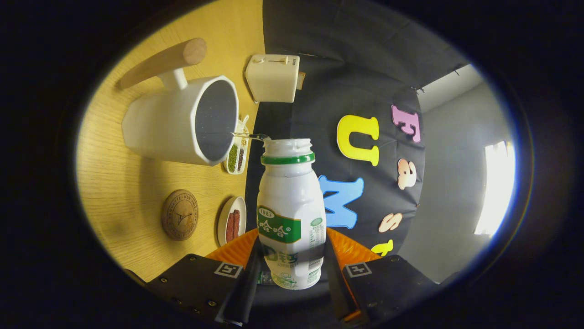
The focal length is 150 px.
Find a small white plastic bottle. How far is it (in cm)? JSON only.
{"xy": [290, 218], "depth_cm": 8.7}
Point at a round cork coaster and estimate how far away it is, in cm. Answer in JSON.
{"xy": [179, 208], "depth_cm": 15.5}
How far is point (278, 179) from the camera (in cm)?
9.0
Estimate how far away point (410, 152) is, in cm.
65.5
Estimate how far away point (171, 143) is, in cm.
7.1
